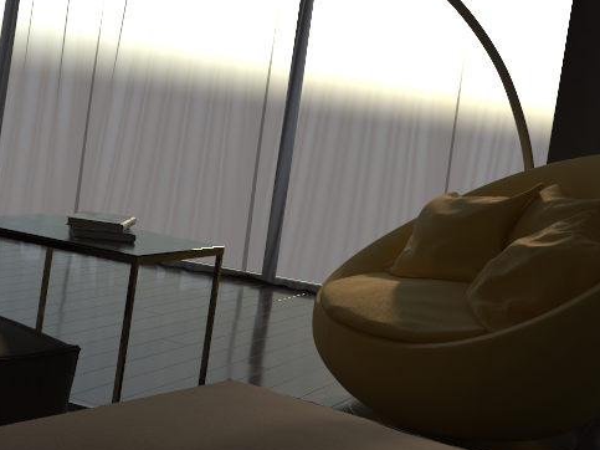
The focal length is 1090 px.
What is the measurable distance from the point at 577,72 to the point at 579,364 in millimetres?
2494

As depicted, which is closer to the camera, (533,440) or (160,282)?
(533,440)

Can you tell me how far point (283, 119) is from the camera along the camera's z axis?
6080 millimetres

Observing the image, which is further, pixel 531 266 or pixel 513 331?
pixel 531 266

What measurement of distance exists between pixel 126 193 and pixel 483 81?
220 centimetres

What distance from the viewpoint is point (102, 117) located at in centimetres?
653

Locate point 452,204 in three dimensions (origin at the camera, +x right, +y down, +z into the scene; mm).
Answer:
(570, -76, 4064)

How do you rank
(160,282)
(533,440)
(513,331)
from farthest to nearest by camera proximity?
1. (160,282)
2. (533,440)
3. (513,331)

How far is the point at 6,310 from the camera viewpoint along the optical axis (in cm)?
467

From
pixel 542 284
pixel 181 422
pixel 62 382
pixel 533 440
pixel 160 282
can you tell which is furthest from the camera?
pixel 160 282

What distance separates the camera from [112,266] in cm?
614

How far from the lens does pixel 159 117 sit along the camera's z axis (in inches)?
252

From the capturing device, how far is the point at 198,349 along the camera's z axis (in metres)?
4.39

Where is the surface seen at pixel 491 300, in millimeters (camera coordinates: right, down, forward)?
(588, 230, 3363)

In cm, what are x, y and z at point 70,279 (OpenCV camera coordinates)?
(-114, 26, 559)

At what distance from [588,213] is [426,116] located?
2373mm

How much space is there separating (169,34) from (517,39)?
2.03m

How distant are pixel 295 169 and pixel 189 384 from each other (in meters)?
2.44

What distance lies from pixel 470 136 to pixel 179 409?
4.07m

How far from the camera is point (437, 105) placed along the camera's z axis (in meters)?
5.83

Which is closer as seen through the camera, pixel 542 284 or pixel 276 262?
pixel 542 284

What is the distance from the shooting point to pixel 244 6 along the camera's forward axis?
6.13 meters

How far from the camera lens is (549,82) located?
5649 mm
